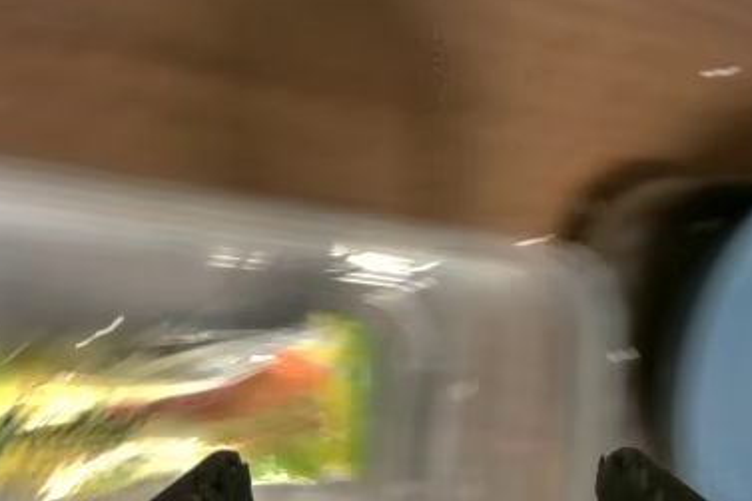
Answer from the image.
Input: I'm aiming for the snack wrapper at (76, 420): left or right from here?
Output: left
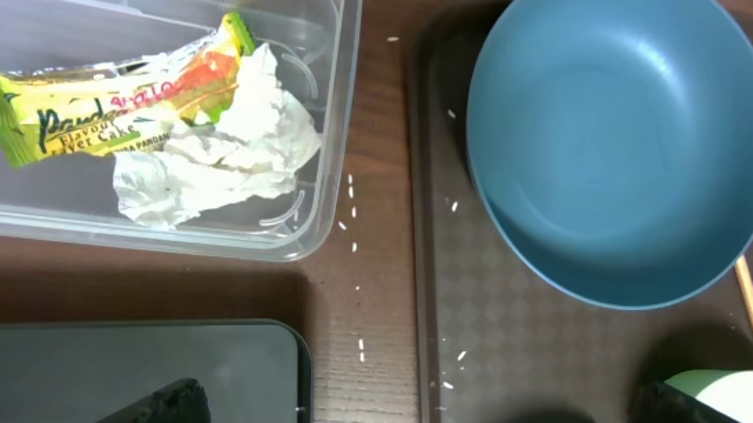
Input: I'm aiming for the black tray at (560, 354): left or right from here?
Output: right
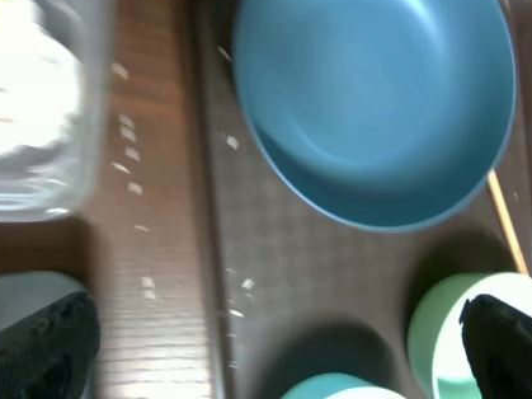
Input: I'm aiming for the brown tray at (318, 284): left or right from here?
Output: right
